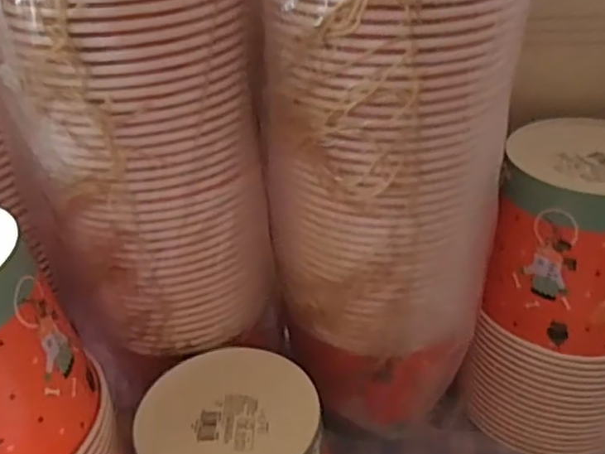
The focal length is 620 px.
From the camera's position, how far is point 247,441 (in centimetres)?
42.5

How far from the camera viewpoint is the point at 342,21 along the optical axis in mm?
347

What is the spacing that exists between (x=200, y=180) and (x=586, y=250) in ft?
0.898

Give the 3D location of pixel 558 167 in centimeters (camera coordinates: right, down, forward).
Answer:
(19.4, -4.5, 47.0)

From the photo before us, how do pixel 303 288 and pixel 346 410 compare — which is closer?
pixel 303 288

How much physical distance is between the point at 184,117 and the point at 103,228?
0.104 m

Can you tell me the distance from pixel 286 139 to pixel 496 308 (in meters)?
0.229

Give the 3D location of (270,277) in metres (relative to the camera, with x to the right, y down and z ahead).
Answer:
(-0.026, 0.041, 0.500)

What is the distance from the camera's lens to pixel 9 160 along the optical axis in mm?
433

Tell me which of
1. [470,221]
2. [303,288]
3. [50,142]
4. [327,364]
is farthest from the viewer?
[327,364]

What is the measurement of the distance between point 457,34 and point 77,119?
228 millimetres

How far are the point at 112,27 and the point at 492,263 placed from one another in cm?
32.7

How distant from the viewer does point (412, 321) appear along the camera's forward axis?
0.455m

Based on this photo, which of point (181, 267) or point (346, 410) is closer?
point (181, 267)

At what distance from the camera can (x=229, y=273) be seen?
0.460m

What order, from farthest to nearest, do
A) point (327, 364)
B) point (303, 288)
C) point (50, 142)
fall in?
point (327, 364) > point (303, 288) > point (50, 142)

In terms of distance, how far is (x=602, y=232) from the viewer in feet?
1.408

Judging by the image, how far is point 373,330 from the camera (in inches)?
18.00

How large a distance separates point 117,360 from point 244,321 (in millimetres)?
126

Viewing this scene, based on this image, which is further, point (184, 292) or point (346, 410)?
point (346, 410)

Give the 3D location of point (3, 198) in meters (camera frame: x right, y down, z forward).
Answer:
(-0.210, -0.020, 0.440)

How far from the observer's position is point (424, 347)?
18.29 inches

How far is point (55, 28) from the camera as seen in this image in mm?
353
